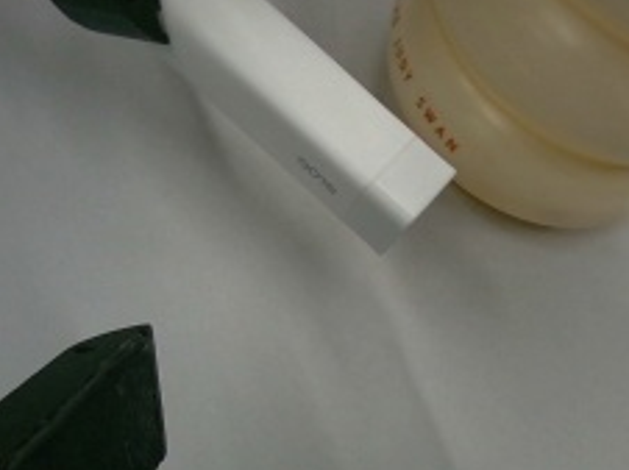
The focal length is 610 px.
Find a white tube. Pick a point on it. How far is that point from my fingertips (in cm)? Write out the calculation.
Where the fingertips would meet: at (425, 343), depth: about 11.2 cm
White tube: at (257, 68), depth: about 12.0 cm
Forward = object depth - fingertip depth = 12.0 - 11.2 = 0.8 cm
Right of the fingertips: about -3.3 cm
Down from the fingertips: about -5.4 cm
Distance = sqrt(forward^2 + right^2 + down^2) = sqrt(0.8^2 + (-3.3)^2 + (-5.4)^2) = 6.4 cm
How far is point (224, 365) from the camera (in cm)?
14.3
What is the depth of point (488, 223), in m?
0.182
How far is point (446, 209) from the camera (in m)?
0.179
